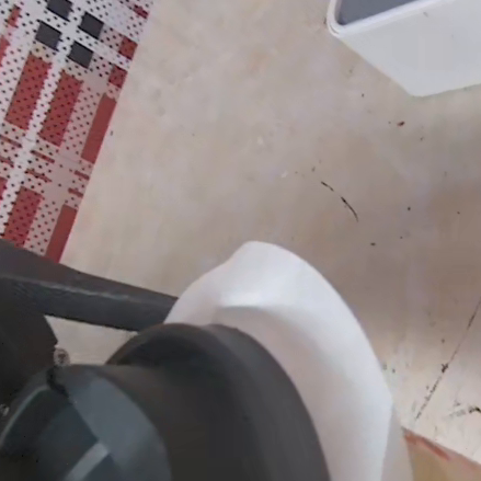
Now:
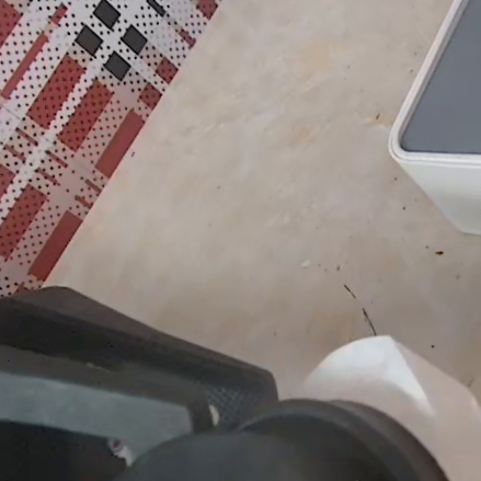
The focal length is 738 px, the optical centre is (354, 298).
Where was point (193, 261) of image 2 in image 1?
[181, 205]
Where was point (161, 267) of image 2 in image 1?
[154, 221]
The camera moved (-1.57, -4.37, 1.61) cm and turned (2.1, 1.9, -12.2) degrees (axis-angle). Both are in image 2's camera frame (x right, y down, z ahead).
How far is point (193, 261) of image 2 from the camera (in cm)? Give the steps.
Same point in image 1: (181, 205)
Lens distortion: small, but non-square pixels can throw off triangulation
Depth ≈ 49.2 cm
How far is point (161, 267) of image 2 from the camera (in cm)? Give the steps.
Same point in image 1: (154, 221)
Lens distortion: small, but non-square pixels can throw off triangulation
Depth ≈ 51.5 cm
